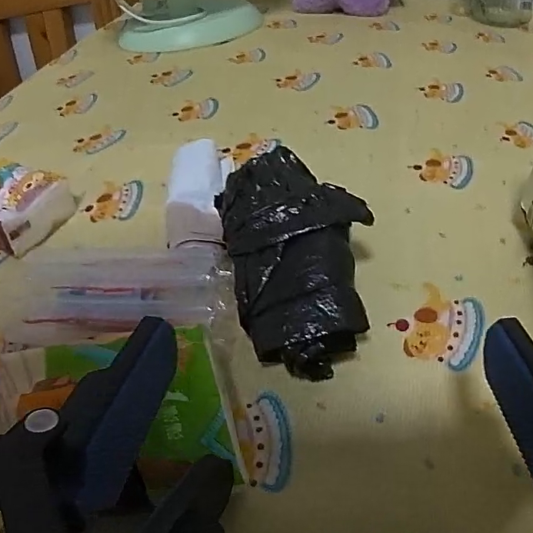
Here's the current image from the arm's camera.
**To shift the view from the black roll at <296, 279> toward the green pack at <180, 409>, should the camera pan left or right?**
Left.

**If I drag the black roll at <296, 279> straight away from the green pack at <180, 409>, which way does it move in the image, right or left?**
Right.

